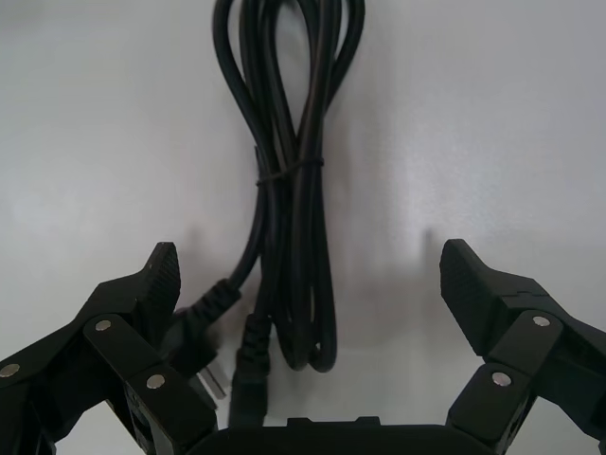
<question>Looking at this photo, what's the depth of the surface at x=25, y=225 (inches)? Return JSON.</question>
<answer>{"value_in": 7.0}</answer>
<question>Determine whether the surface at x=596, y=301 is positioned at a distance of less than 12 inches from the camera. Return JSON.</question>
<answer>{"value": true}</answer>
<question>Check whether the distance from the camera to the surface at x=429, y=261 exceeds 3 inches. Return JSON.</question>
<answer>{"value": true}</answer>
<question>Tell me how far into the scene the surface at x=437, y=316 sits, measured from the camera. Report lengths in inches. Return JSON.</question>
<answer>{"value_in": 7.1}</answer>
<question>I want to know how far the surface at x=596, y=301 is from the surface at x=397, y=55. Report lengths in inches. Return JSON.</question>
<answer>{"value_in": 5.2}</answer>
